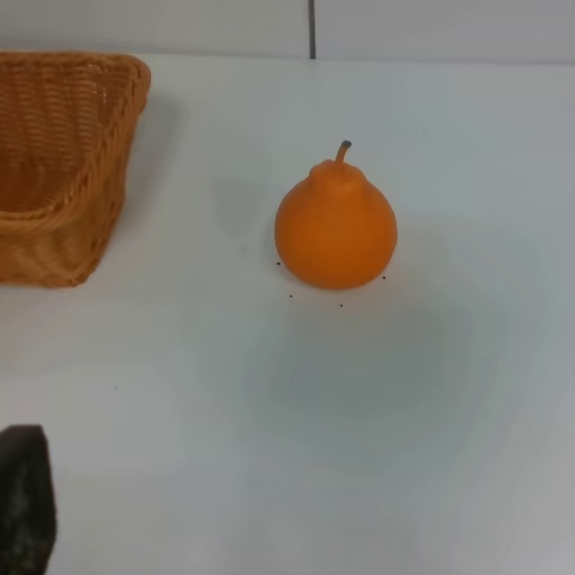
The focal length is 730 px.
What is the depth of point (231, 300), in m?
0.510
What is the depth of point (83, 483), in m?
0.422
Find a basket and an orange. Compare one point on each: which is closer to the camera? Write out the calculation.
Basket: at (20, 168), depth ~ 61.0 cm
Orange: at (337, 229), depth ~ 46.8 cm
Compare the depths: 46.8 < 61.0
Closer to the camera: orange
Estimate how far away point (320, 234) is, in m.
0.471
